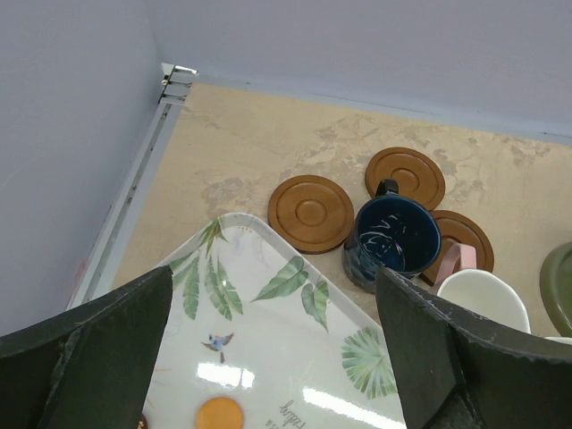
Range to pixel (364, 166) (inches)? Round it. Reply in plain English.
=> From where the picture was taken, pixel (364, 166) is about 19in away.
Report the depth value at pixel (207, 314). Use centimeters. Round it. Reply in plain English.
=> In camera coordinates, pixel (207, 314) has a depth of 38cm.
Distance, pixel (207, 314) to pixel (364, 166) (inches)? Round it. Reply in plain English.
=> The actual distance between pixel (207, 314) and pixel (364, 166) is close to 11in.
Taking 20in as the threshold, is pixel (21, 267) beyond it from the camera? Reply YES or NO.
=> NO
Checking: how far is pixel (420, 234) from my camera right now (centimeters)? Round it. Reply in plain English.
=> Looking through the camera, pixel (420, 234) is about 38cm away.
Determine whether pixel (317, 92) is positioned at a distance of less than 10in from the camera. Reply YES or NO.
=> NO
